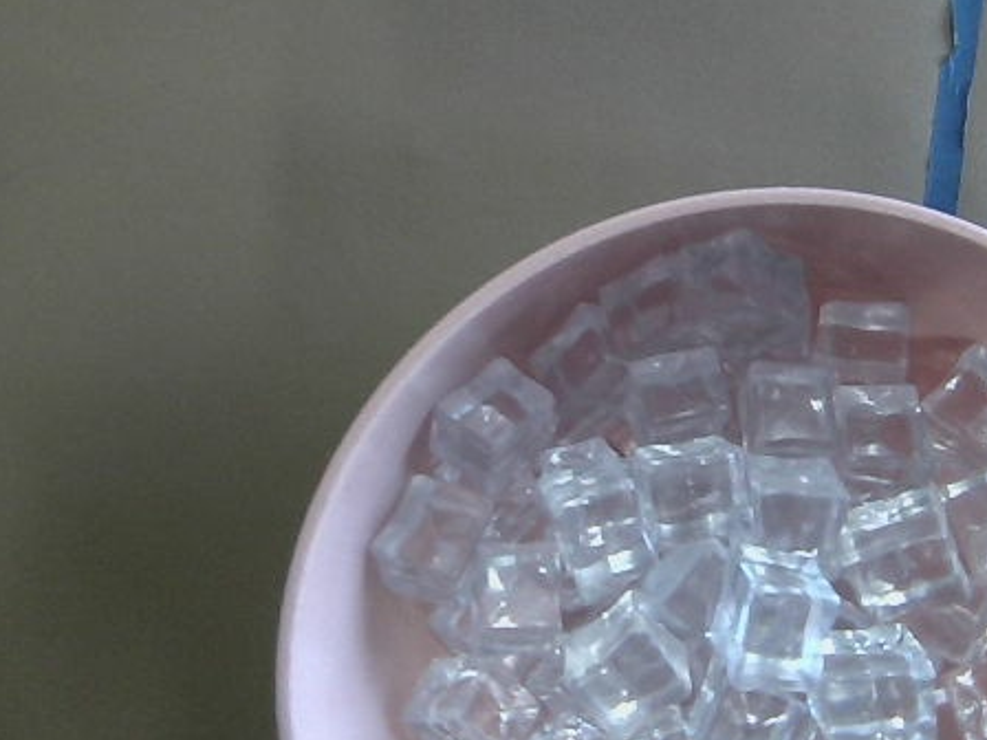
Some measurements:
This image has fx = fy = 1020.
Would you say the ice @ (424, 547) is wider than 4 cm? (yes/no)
no
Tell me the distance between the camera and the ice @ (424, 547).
roughly 25 cm
